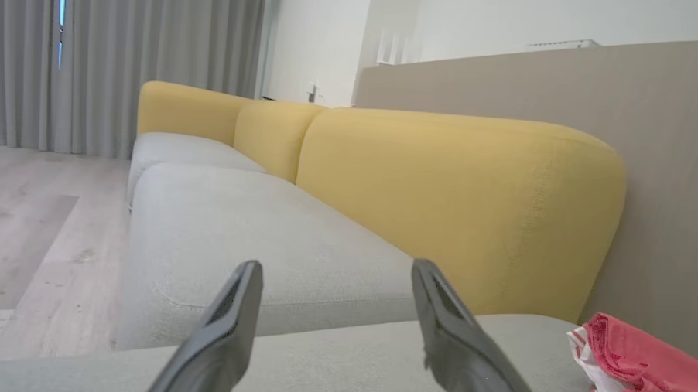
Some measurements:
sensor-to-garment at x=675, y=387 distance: 0.9 feet
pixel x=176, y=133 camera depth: 8.3 feet
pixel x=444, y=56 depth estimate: 5.8 feet
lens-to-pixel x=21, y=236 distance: 4.2 feet
